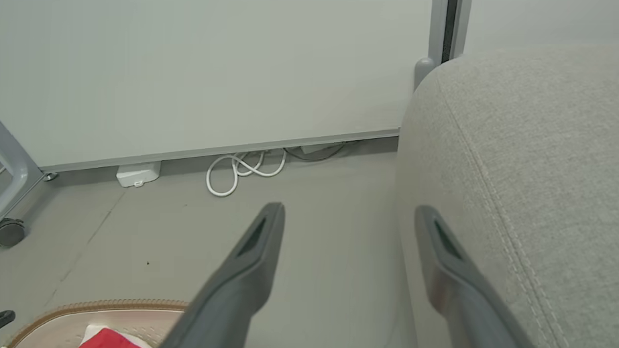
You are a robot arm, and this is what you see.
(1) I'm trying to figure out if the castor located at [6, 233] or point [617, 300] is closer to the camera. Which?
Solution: point [617, 300]
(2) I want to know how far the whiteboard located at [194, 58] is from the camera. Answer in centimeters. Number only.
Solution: 68.9
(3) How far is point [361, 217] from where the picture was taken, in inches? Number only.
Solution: 26.5
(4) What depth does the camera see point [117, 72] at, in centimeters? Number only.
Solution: 71.4
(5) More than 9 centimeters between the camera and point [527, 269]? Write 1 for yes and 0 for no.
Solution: 1
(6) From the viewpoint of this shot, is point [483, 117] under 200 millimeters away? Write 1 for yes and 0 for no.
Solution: 0
